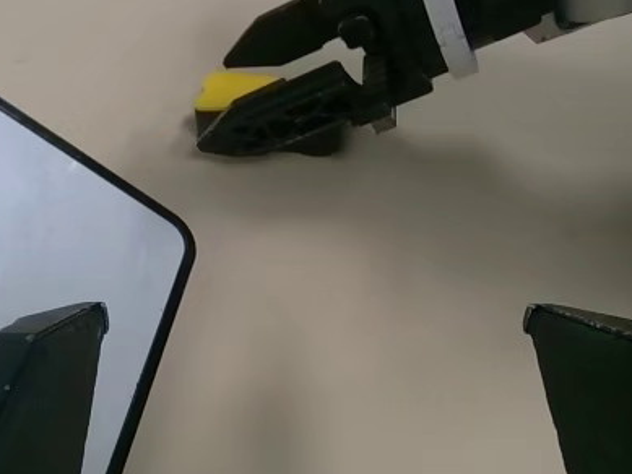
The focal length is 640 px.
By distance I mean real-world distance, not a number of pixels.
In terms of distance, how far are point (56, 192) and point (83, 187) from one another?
0.014 meters

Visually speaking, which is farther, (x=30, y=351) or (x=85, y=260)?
(x=85, y=260)

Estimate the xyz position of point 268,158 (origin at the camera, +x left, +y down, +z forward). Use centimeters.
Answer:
(2.5, -4.1, 33.9)

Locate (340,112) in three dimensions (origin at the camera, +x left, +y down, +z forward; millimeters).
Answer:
(-11, -58, 304)

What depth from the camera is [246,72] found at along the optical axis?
35.1 centimetres

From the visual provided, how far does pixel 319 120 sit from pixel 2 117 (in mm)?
144

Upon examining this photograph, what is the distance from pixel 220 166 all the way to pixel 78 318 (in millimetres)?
247

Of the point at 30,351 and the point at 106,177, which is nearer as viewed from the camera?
the point at 30,351

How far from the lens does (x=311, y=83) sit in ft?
0.983

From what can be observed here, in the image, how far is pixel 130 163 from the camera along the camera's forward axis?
0.326m

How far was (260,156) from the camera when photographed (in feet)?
1.112

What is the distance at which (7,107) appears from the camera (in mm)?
231

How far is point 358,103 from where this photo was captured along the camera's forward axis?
296 millimetres

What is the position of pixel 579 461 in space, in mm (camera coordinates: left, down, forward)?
(-36, 31, 90)

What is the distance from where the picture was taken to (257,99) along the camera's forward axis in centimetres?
31.2

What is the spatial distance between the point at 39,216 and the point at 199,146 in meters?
0.125

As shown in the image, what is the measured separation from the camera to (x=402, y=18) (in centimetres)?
28.0

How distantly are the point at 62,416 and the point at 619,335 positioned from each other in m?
0.071

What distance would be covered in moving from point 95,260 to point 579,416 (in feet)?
0.607

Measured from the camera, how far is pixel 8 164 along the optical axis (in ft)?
0.720
